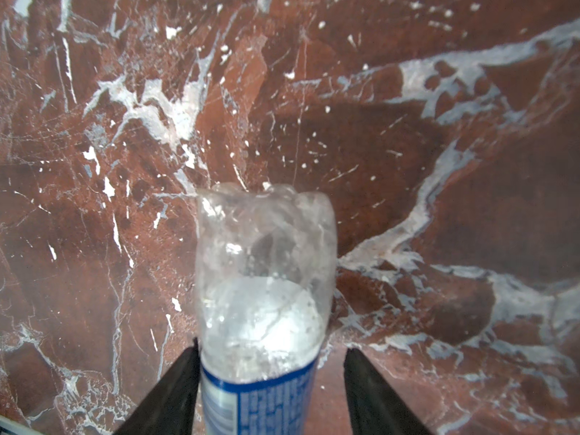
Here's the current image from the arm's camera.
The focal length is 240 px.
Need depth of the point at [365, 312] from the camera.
About 12 centimeters

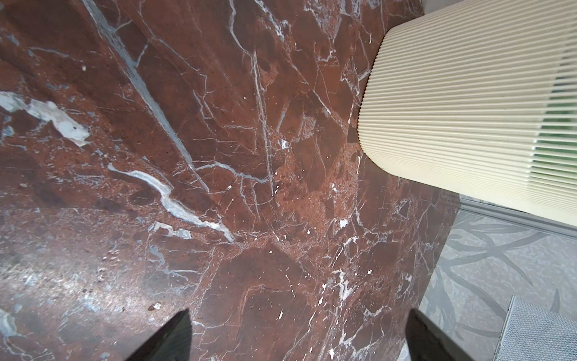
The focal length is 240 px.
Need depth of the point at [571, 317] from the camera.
About 56 centimeters

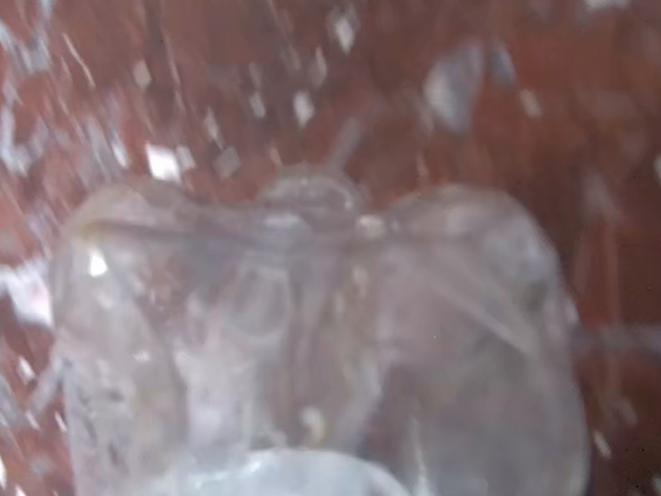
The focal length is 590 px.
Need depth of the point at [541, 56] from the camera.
About 8 centimeters

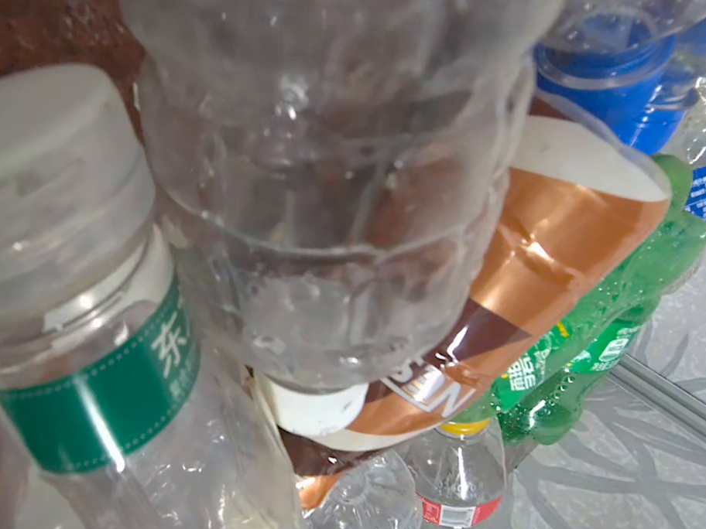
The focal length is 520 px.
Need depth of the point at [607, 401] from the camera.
About 94 centimeters

